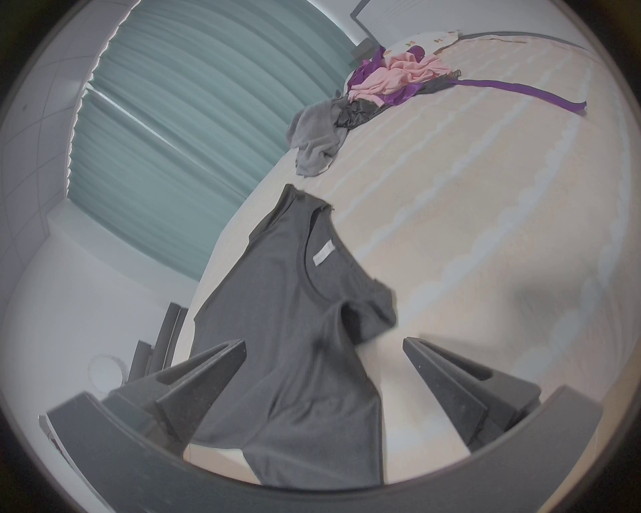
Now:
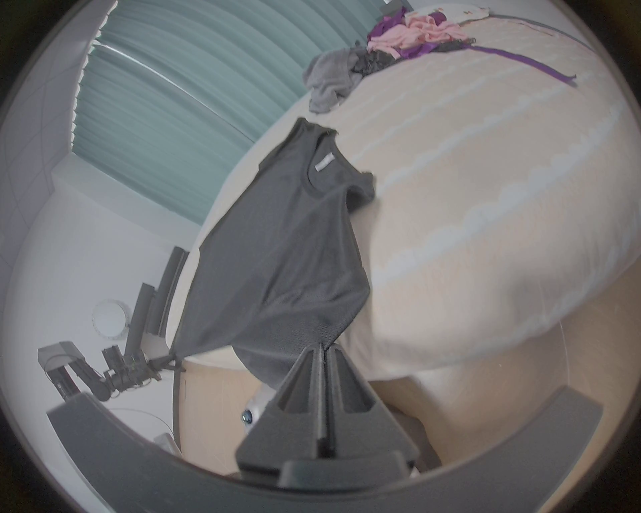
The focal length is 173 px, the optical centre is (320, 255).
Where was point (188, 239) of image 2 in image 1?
[185, 296]
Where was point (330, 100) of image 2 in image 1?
[318, 163]
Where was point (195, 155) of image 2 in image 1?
[188, 212]
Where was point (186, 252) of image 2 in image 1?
[184, 309]
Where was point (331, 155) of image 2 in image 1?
[330, 244]
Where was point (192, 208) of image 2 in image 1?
[187, 264]
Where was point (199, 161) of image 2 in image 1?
[192, 217]
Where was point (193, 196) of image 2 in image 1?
[187, 251]
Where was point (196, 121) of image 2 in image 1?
[187, 178]
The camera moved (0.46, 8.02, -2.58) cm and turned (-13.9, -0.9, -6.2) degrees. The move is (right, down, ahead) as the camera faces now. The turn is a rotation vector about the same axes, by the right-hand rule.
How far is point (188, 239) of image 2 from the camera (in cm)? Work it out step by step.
Same point in image 1: (185, 296)
Lens distortion: too large to triangulate
Depth ≈ 215.1 cm
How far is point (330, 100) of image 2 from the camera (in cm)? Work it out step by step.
Same point in image 1: (318, 163)
Lens distortion: too large to triangulate
Depth ≈ 31.2 cm
